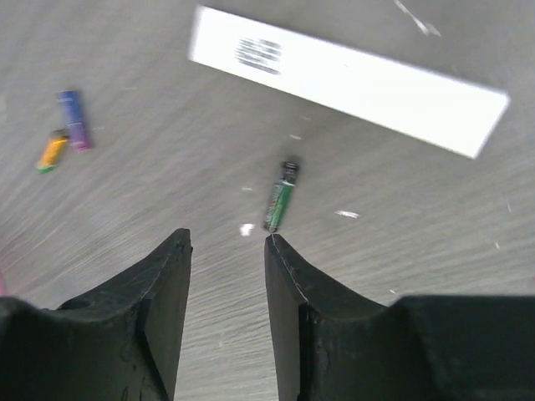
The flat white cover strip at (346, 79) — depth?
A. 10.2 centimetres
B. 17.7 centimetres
B.
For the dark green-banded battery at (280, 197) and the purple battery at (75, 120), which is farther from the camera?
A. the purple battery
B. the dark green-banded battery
A.
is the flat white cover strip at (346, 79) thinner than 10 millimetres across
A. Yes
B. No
B.
